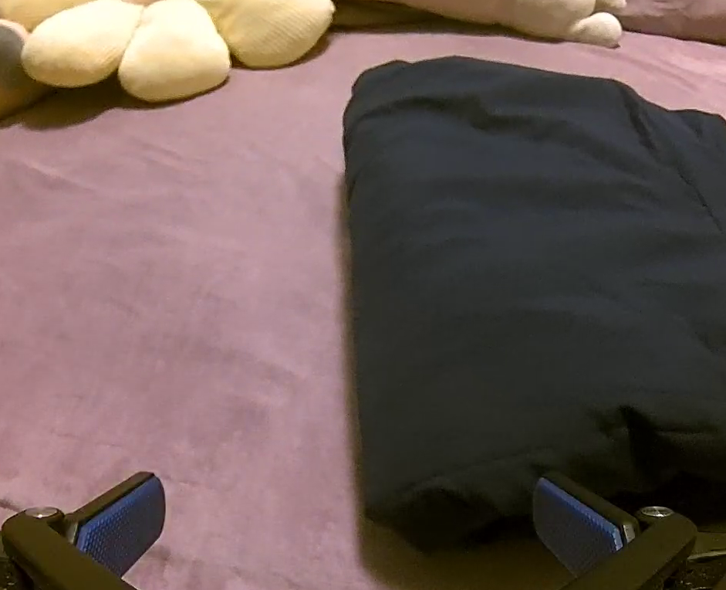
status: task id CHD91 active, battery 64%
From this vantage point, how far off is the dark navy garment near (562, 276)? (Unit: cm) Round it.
24
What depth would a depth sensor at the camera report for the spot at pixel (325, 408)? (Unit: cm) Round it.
31
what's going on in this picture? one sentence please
a gripper with two fingers is over a pinkish-purple bed cover with a folded dark fabric item on it and some soft plush things at the back.
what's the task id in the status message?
it's CHD91
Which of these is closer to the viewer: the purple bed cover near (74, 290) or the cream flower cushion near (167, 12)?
purple bed cover
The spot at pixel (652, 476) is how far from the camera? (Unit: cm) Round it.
19
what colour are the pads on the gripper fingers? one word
blue
